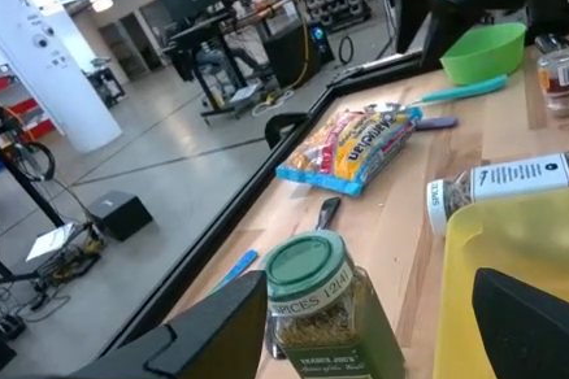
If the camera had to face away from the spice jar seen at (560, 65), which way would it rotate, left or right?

left

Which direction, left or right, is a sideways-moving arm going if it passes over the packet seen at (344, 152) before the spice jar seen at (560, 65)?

right

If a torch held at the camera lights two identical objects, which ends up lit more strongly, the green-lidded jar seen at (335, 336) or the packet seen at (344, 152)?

the green-lidded jar

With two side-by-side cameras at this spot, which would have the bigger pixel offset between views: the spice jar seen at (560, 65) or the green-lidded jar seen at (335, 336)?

the green-lidded jar

